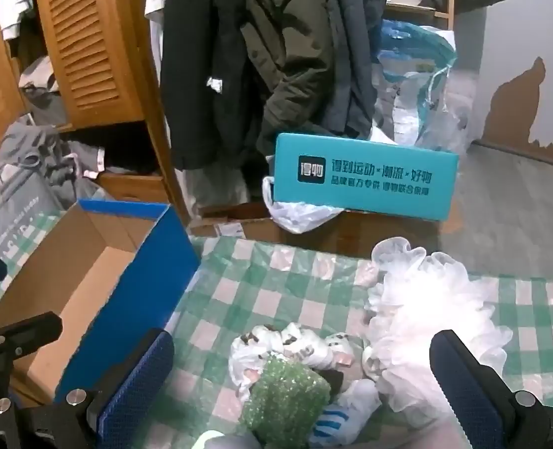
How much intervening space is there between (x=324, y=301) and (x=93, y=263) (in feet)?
1.31

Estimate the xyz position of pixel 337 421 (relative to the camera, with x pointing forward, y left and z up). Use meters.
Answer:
(0.228, -0.051, -0.175)

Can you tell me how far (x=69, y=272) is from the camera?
1.383 feet

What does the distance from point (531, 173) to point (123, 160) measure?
1841mm

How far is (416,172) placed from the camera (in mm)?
505

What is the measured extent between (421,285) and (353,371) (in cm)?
13.6

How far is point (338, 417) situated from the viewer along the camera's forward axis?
0.23 meters

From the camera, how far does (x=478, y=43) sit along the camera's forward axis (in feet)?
2.33

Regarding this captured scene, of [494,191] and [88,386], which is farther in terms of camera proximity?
[494,191]

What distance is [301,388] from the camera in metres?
0.23

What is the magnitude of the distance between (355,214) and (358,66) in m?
0.28

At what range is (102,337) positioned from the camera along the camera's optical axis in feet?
0.83

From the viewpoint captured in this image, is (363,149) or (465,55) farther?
(465,55)

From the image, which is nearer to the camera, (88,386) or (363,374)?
(88,386)

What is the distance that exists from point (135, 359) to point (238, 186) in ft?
2.94

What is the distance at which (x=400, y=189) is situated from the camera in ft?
1.72

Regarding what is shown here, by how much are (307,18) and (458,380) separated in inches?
20.70

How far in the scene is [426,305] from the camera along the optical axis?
0.23 meters

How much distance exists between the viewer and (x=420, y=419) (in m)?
0.24

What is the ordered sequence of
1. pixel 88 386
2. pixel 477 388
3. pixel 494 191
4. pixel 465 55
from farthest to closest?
pixel 494 191 > pixel 465 55 > pixel 88 386 > pixel 477 388

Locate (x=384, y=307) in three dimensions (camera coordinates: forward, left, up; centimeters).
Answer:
(26.7, -10.0, -7.7)

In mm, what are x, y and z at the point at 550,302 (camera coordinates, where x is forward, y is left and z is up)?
(294, -385, -103)

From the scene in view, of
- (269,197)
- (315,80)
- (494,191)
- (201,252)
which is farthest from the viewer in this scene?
(494,191)
